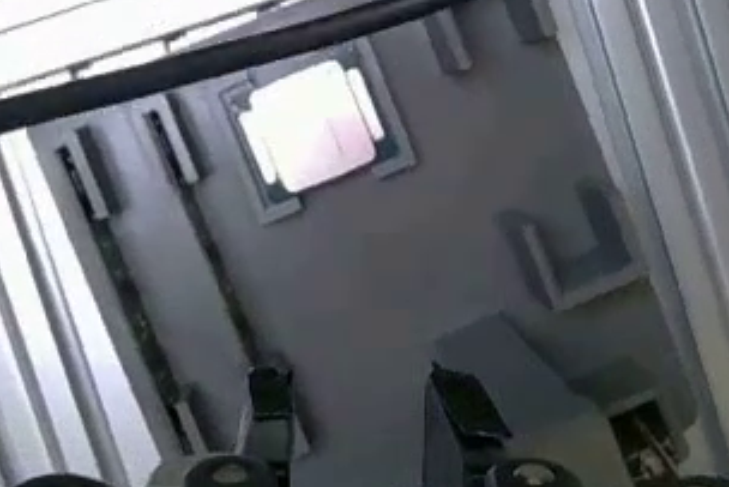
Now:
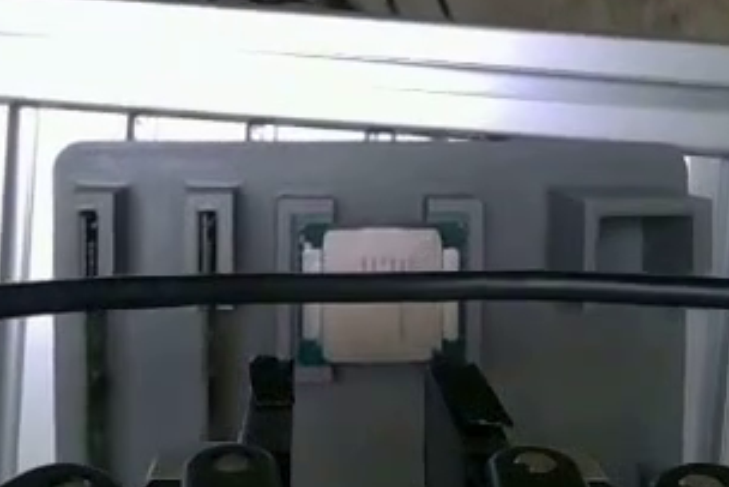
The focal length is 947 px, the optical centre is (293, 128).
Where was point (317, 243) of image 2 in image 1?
[246, 106]
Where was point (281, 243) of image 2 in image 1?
[222, 125]
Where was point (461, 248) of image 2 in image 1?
[361, 68]
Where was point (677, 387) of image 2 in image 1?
[583, 111]
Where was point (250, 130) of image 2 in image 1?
[168, 45]
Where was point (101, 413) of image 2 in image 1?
[142, 309]
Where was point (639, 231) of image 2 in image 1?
[502, 1]
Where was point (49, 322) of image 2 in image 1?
[75, 258]
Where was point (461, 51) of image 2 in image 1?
out of view
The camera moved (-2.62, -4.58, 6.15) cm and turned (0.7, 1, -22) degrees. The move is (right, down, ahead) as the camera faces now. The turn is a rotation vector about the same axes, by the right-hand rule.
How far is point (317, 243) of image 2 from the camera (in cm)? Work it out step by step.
Match in image 1: (246, 106)
Lens distortion: small
Without the rotation = (246, 106) rotated by (-0.7, -1, 22) degrees = (239, 98)
Shift in y = 98 - 243 = -145 px
Pixels from centre = 98 - 128 = -30 px
Depth = (focal length * move down - pixels from centre * move ahead) / shift = (947 * (-4.58) - (-30) * 6.15) / (-145) = (-4337.26 - (-184.5)) / (-145) = -4152.76 / (-145) = 28.6 cm
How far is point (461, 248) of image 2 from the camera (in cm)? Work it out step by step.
Match in image 1: (361, 68)
Lens distortion: small
Without the rotation = (361, 68) rotated by (-0.7, -1, 22) degrees = (360, 106)
Shift in y = 106 - 248 = -142 px
Pixels from centre = 106 - 128 = -22 px
Depth = (focal length * move down - pixels from centre * move ahead) / shift = (947 * (-4.58) - (-22) * 6.15) / (-142) = (-4337.26 - (-135.3)) / (-142) = -4201.96 / (-142) = 29.6 cm
